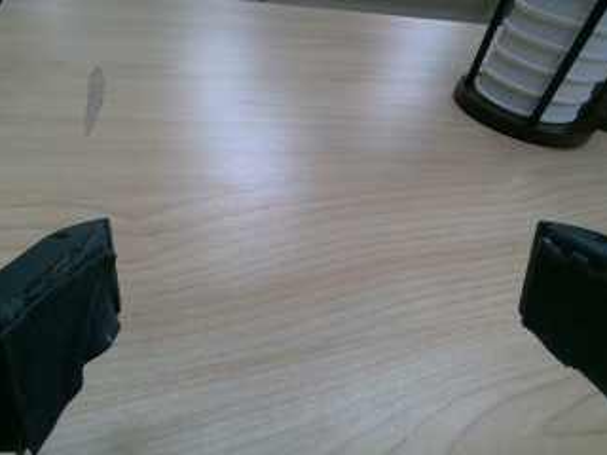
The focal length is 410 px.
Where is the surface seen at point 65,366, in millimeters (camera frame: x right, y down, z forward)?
(-41, 24, 67)

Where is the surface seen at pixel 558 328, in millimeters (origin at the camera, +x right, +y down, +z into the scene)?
(49, 20, 82)

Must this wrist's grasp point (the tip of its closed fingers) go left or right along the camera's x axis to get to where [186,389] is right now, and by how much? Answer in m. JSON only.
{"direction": "left", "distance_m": 0.038}

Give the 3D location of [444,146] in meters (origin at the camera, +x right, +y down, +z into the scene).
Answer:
(0.093, -0.053, 0.278)

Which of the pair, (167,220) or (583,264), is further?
(167,220)

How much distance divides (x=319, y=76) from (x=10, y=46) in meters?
0.221

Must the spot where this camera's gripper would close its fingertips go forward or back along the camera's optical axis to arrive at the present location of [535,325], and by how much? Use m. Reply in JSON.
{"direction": "back", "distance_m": 0.026}

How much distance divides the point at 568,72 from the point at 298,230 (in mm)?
230

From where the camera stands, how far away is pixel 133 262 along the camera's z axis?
0.154 m

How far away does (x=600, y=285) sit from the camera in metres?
0.073

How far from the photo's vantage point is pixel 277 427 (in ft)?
0.394

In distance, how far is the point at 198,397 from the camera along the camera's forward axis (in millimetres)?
122

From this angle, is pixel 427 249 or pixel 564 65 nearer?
pixel 427 249

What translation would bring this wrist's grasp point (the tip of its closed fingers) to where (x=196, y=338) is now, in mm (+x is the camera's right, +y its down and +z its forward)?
(-38, 30, 22)

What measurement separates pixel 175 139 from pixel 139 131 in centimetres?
2.0

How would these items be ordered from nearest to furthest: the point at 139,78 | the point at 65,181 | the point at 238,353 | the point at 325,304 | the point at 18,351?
the point at 18,351 < the point at 238,353 < the point at 325,304 < the point at 65,181 < the point at 139,78

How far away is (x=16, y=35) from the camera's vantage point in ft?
0.923

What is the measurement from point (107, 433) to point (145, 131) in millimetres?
160

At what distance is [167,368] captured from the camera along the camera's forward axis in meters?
0.126

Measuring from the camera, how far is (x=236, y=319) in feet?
0.474

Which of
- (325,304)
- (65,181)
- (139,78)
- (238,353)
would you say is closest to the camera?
(238,353)

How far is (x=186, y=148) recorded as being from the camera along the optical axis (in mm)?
217

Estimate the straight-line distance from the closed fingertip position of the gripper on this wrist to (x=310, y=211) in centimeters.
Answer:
8.6

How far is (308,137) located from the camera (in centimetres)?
25.1

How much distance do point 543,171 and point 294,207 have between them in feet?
0.596
